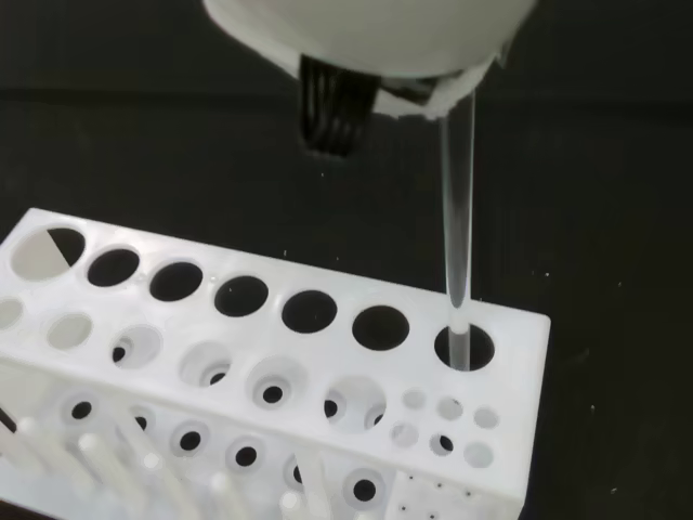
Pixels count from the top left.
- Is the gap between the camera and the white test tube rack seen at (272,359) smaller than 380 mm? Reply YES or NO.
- YES
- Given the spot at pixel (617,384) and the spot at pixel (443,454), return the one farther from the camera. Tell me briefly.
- The spot at pixel (617,384).
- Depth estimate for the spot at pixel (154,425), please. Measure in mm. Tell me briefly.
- Estimated at 318 mm.
